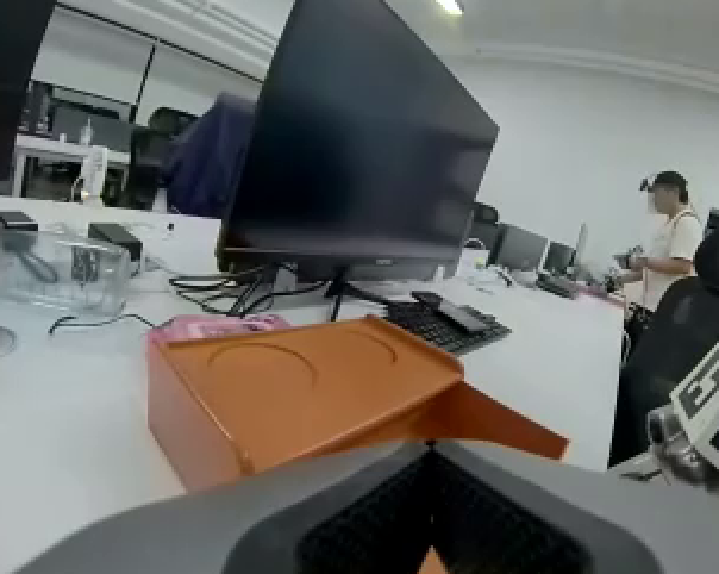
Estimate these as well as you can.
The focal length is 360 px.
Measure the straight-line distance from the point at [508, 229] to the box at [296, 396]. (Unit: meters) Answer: Around 1.413 m
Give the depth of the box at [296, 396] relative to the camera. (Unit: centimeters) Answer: Around 26.0 cm
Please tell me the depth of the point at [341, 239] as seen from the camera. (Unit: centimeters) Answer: Around 53.4 cm
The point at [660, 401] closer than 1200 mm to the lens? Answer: Yes
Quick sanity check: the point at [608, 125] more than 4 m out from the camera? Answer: No
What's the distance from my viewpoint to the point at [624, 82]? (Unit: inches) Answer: Around 99.4 in
